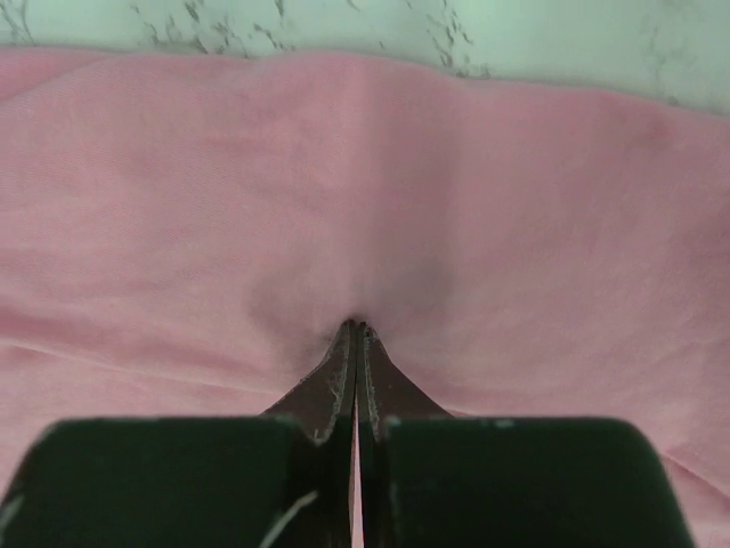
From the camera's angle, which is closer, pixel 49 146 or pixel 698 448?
pixel 49 146

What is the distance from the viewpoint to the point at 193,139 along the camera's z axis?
12.9 centimetres

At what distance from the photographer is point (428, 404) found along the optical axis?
84 mm

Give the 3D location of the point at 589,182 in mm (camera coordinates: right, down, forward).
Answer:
(67, -28, 132)

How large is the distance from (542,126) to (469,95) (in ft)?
0.08

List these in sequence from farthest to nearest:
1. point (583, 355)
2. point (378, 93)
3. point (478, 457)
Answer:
point (583, 355) > point (378, 93) > point (478, 457)

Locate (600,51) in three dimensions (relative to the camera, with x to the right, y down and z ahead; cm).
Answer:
(6.8, -6.4, 12.6)

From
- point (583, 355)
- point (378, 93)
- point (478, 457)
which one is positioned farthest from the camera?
point (583, 355)

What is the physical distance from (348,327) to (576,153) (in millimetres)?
85

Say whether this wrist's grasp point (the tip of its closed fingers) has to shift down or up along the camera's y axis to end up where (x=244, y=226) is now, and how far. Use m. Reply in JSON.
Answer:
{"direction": "up", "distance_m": 0.035}

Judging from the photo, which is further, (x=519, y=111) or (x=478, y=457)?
(x=519, y=111)

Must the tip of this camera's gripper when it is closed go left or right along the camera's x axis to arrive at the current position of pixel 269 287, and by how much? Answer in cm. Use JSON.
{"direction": "left", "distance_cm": 2.7}

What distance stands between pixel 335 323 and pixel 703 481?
149mm

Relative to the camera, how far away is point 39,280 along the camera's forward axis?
5.55 inches

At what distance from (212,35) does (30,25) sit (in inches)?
2.05

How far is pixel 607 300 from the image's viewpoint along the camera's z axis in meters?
0.14

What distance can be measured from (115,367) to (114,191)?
0.06m

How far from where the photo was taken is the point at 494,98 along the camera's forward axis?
0.13m

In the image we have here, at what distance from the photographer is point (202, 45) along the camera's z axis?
0.13 meters

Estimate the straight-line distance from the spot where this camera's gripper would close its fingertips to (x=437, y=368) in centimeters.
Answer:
2.9

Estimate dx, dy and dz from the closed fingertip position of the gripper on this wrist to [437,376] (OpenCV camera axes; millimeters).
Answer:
(27, 13, 1)

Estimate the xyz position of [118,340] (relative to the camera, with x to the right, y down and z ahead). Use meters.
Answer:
(-0.081, 0.022, 0.147)

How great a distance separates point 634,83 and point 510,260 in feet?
0.20

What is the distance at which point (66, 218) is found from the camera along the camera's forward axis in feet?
0.45

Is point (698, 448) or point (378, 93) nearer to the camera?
point (378, 93)

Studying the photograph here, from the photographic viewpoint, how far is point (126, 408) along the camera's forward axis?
158 mm

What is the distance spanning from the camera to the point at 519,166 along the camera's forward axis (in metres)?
0.13
